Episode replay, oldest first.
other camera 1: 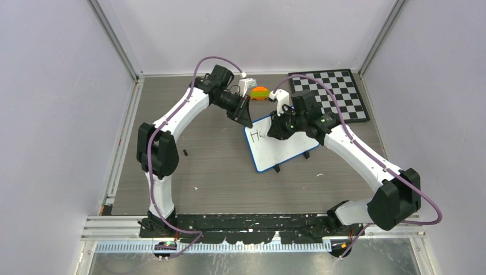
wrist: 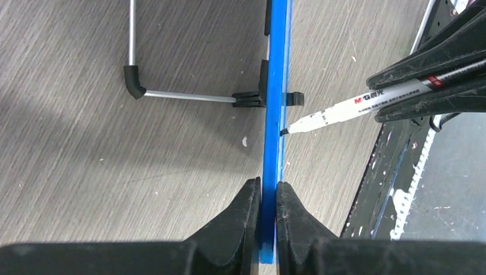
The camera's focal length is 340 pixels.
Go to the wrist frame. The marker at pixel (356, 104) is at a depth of 17.0cm.
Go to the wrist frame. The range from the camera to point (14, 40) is 24.1cm.
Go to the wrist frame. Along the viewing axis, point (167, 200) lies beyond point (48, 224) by 4.7cm.
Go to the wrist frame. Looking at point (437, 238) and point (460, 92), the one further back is point (437, 238).
